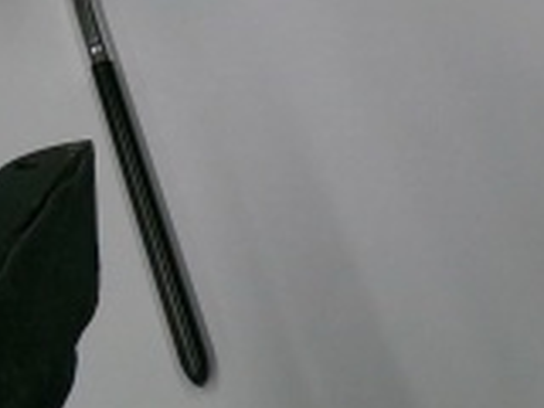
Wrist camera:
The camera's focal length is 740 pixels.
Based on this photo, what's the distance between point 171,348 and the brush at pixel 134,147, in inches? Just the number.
2.4
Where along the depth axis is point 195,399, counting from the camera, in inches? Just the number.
7.8
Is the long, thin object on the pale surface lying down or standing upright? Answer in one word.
Lying
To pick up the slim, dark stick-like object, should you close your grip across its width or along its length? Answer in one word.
Width
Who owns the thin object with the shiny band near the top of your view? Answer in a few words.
Can't tell from the photo
